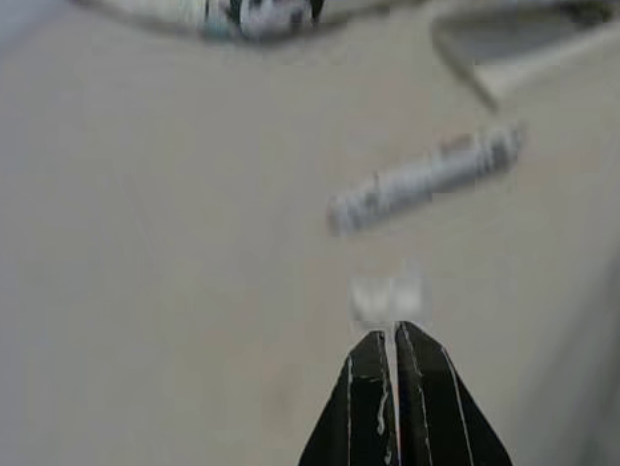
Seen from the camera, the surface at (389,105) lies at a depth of 45.8 centimetres.
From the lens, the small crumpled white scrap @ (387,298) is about 33.2 centimetres away.
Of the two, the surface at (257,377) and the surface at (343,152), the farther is the surface at (343,152).
